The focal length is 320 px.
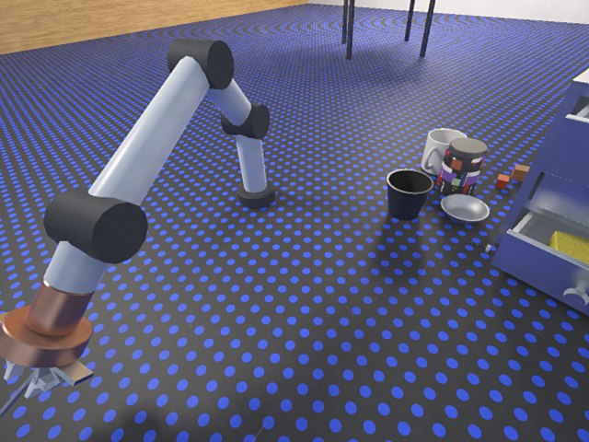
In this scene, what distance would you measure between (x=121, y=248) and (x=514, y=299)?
576 millimetres

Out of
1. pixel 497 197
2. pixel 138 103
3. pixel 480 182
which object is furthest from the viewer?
pixel 138 103

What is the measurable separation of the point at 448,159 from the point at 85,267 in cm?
68.5

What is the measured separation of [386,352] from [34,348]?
0.420 metres

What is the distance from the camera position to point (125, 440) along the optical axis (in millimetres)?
388

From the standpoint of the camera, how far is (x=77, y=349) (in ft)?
1.144

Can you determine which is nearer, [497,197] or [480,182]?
[497,197]

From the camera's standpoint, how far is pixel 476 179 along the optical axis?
2.289 ft

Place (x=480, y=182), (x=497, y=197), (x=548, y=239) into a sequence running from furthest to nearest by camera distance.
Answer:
1. (x=480, y=182)
2. (x=497, y=197)
3. (x=548, y=239)

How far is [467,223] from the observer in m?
0.641

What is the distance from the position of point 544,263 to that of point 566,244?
86mm

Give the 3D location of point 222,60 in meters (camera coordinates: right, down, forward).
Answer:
(-0.108, -0.240, 0.478)

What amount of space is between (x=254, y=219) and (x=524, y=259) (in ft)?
1.625

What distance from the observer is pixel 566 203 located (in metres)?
0.485

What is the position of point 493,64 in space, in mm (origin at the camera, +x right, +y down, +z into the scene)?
(937, -733, 1501)

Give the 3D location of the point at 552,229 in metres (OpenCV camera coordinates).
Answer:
(0.491, 0.017, 0.607)

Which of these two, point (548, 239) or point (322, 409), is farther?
point (548, 239)

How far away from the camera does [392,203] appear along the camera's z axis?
0.663 metres

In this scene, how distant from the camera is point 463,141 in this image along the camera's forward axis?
696 mm

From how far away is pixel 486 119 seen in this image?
104.4 cm

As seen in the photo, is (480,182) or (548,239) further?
(480,182)

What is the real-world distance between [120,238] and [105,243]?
0.055 feet

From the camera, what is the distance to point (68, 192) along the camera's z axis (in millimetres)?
341
